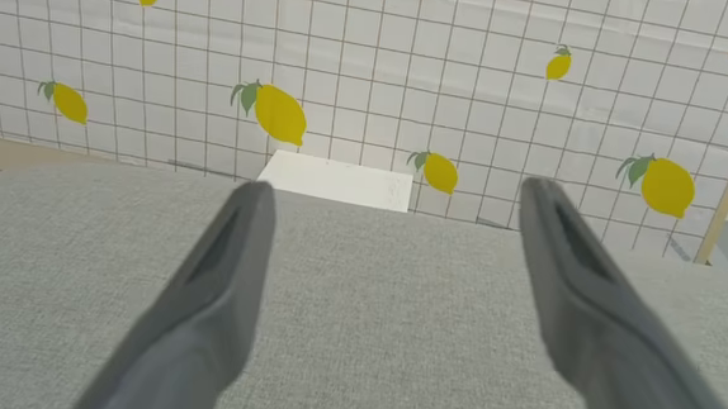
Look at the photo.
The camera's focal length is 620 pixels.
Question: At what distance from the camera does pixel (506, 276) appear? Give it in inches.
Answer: I'd say 15 inches.

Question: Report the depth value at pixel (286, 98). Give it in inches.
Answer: Depth: 36 inches.

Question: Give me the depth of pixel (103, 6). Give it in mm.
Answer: Maybe 880 millimetres.

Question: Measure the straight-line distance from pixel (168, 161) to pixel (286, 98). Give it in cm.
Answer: approx 23 centimetres

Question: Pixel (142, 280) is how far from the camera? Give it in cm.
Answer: Its depth is about 33 centimetres.

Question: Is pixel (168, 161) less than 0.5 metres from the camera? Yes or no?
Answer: No

